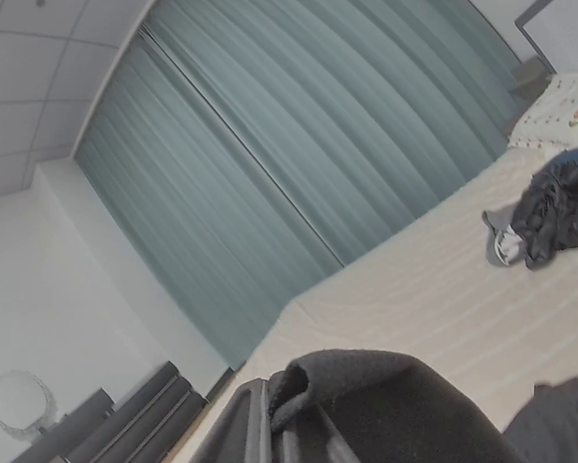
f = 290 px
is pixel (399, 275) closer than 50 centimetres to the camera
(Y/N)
N.

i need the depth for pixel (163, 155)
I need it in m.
About 2.314 metres.

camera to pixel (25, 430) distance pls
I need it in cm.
About 142.8 centimetres.

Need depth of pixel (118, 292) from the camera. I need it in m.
About 2.410 metres.

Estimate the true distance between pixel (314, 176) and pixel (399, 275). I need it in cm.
About 105.6 centimetres.

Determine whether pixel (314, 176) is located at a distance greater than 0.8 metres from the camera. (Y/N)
Y.

